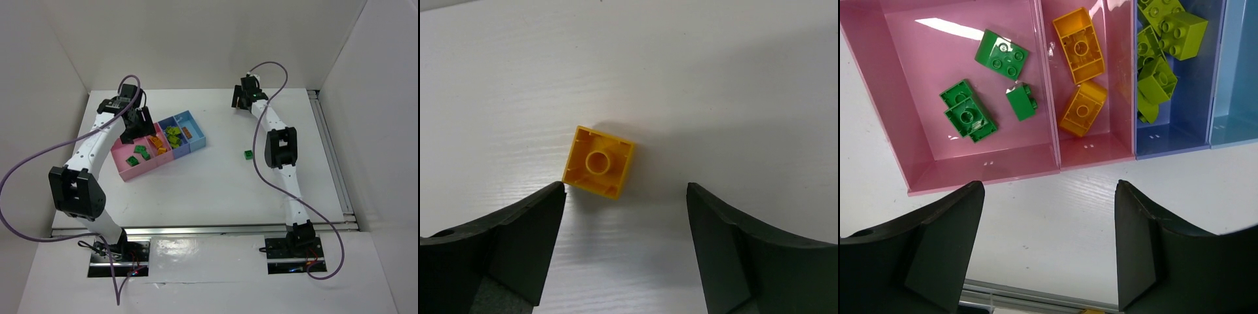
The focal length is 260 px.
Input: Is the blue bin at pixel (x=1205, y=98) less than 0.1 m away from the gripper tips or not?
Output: No
